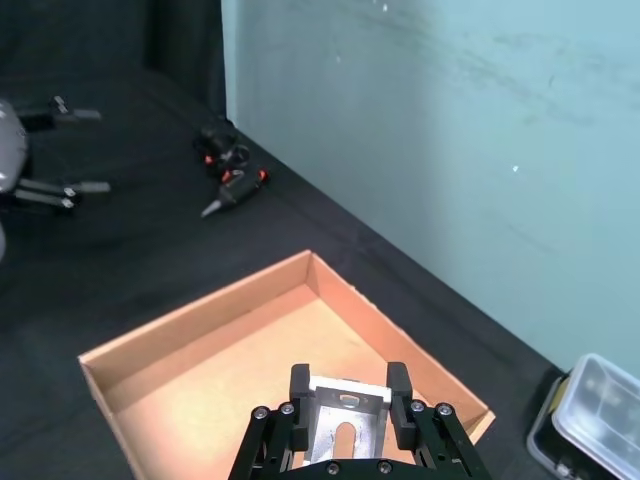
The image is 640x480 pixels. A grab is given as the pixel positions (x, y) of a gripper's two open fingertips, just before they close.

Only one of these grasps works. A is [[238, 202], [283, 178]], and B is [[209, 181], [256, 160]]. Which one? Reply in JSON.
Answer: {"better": "B", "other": "slips"}

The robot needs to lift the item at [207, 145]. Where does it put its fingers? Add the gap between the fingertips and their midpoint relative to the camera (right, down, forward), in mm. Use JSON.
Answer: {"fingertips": [[200, 166], [269, 165]], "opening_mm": 88, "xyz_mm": [-106, -95, 502]}

